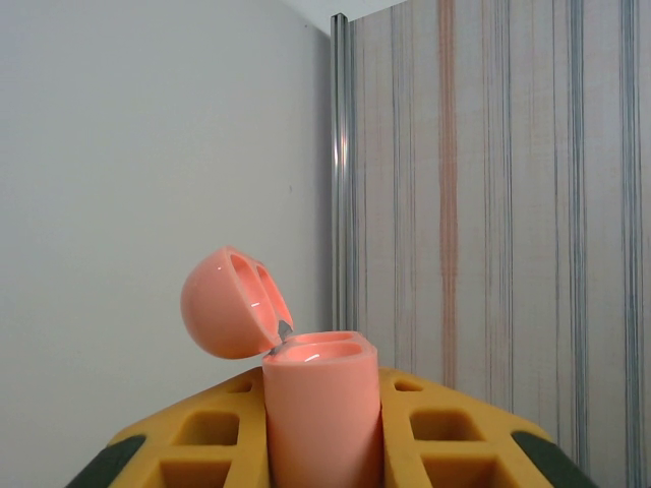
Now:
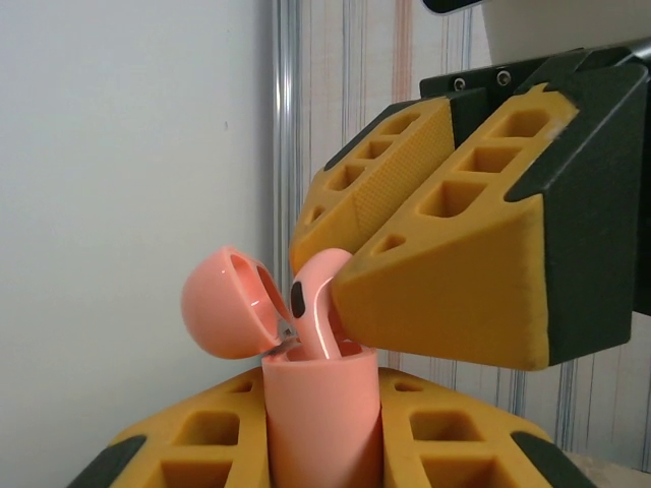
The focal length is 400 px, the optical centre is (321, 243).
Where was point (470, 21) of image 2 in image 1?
[509, 91]
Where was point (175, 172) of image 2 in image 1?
[247, 231]
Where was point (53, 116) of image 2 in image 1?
[157, 191]
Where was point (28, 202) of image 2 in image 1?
[135, 260]
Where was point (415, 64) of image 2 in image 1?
[459, 130]
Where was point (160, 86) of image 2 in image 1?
[237, 161]
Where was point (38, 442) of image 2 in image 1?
hidden
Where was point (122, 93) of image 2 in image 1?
[208, 168]
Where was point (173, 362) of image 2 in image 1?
hidden
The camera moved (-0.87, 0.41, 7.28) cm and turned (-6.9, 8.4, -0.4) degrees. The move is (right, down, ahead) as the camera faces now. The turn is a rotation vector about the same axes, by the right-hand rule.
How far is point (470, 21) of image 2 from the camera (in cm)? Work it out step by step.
Same point in image 1: (509, 91)
Lens distortion: small
With the camera's turn undone = (509, 91) rotated by (6.9, -8.4, 0.4) degrees = (451, 45)
Disparity in y = 45 - 21 = 24 px
Pixels from centre = 45 - 243 = -198 px
Depth = (focal length * move down - pixels from centre * move ahead) / disparity = (400 * 0.41 - (-198) * 7.28) / 24 = (164 - (-1441.44)) / 24 = 1605.44 / 24 = 66.9 cm
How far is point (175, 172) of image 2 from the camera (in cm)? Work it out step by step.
Same point in image 1: (247, 231)
Lens distortion: small
With the camera's turn undone = (247, 231) rotated by (6.9, -8.4, 0.4) degrees = (183, 180)
Disparity in x = 183 - 175 = 8 px, too small to triangulate
Depth by eye: about 69.4 cm
